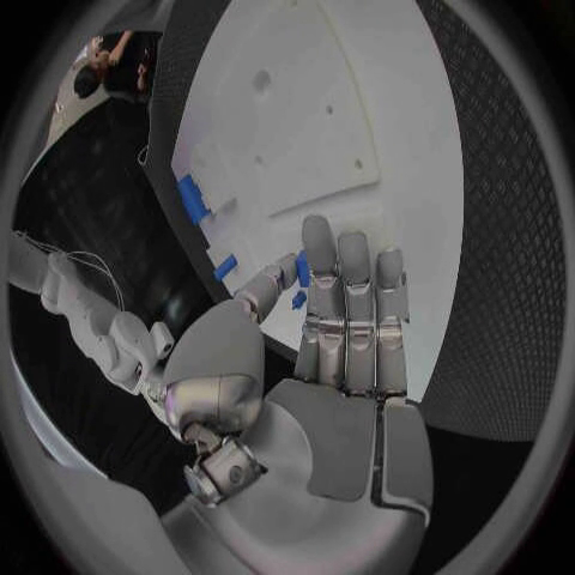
For point (253, 211) and point (276, 159), how much farther from the camera is the first, in inches?
It's 2.3 in deeper.
For point (422, 304) and point (421, 174), how much farther from the camera is the first, in inches?
It's 1.6 in deeper.
Give the depth of point (327, 185) relative to the camera. (in inches)
Looks like 4.0 in.
